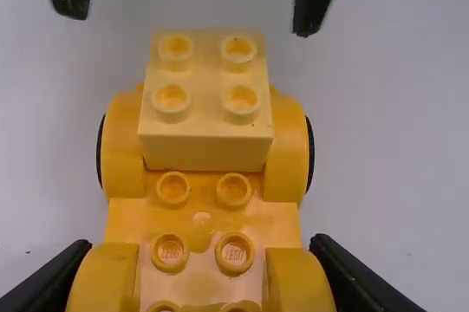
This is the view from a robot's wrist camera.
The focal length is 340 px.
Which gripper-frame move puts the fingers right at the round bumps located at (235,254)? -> Estimate: 9 mm right, 8 mm up and 7 mm back.
